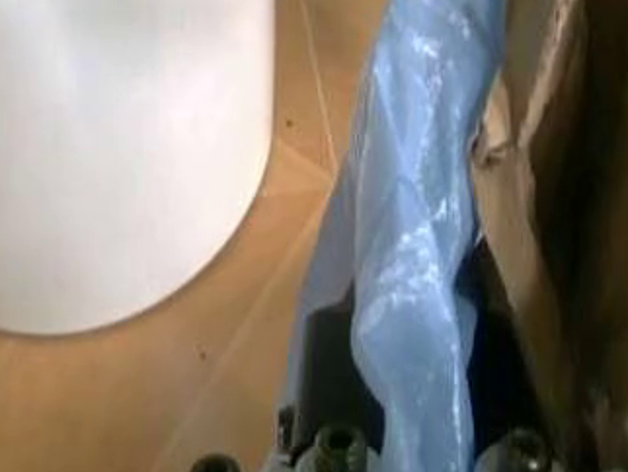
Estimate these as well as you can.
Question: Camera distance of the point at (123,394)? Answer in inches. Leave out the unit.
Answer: 18.2

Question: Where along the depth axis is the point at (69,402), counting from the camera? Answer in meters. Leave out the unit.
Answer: 0.459

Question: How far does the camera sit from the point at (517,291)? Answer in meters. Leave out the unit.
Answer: 0.103

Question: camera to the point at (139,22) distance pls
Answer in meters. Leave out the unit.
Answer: 0.327

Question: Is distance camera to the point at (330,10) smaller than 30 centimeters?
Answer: no

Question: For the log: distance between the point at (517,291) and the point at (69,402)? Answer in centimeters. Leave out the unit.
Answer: 42.2

